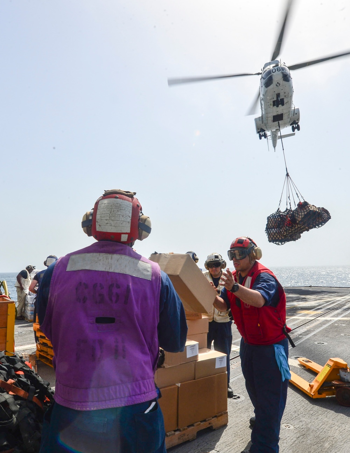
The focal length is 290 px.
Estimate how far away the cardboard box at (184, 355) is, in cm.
333.2
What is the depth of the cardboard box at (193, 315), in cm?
383.2
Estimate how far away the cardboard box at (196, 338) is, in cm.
392.0
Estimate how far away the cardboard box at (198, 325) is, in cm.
386.5
